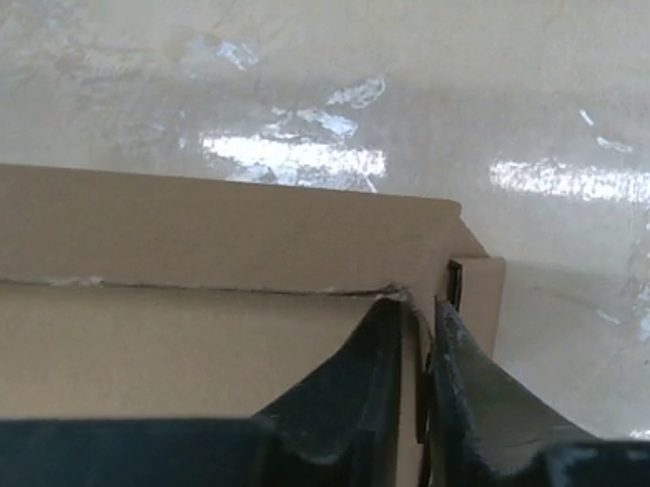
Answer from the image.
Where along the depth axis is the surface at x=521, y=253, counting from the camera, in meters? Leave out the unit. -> 0.319
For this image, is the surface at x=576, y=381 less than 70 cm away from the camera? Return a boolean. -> True
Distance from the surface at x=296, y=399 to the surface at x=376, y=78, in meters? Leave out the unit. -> 0.276
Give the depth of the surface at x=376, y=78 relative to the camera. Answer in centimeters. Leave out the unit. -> 34.3
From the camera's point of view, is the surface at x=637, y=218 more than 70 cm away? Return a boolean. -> False
